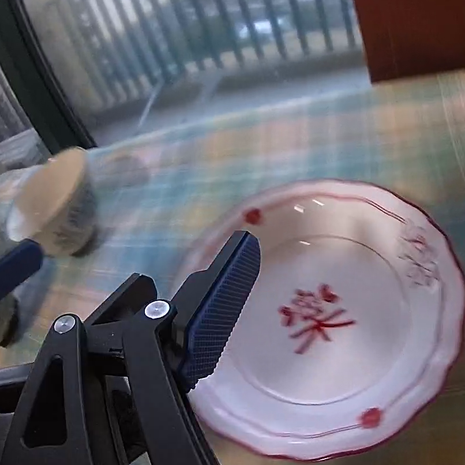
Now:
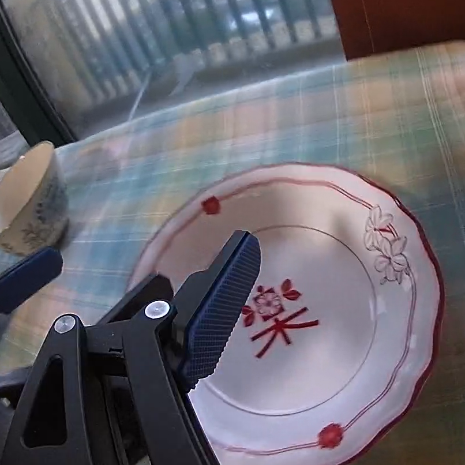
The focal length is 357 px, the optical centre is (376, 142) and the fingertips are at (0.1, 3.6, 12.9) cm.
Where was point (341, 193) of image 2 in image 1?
[376, 208]
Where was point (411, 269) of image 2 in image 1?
[439, 275]
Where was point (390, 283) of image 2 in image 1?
[420, 287]
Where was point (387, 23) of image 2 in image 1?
[411, 49]
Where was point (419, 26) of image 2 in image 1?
[441, 52]
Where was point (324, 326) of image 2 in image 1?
[360, 325]
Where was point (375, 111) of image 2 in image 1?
[401, 132]
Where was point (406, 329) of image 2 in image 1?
[436, 327]
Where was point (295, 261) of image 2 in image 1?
[332, 268]
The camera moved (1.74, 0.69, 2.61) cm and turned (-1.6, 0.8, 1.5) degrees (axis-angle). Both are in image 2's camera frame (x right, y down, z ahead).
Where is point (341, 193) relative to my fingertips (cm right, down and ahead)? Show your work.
Match in image 1: (376, 208)
Lens distortion: small
With the camera's turn undone = (376, 208) rotated by (1.6, -0.8, -1.5) degrees = (373, 198)
Parallax in x = 373 − 341 = 32 px
Pixels from centre = 373 − 376 = -3 px
Depth = (focal length × move right − pixels from centre × move ahead) ÷ parallax = (357 × 1.74 − (-3) × 2.61) ÷ 32 = (621.18 − (-7.83)) ÷ 32 = 629.01 ÷ 32 = 19.7 cm
Right of the camera = (x − centre x) × depth ÷ focal length = (341 − 376) × 19.7 ÷ 357 = -1.9 cm
Down from the camera = (y − centre y) × depth ÷ focal length = (193 − 142) × 19.7 ÷ 357 = 2.8 cm
Offset = (right, down, depth) − fingertips = (-1.9, 2.8, 19.7) − (0.1, 3.6, 12.9) = (-2.0, -0.8, 6.8) cm
Would closing now pinch that exact spot? no
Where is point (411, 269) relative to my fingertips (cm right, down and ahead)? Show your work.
Match in image 1: (439, 275)
Lens distortion: too large to triangulate
Depth ≈ 15.4 cm
Right of the camera ≈ 1.6 cm
Down from the camera ≈ 5.7 cm
Offset = (right, down, depth) − fingertips = (1.6, 5.7, 15.4) − (0.1, 3.6, 12.9) = (1.5, 2.1, 2.5) cm
Would closing now pinch that exact spot? no
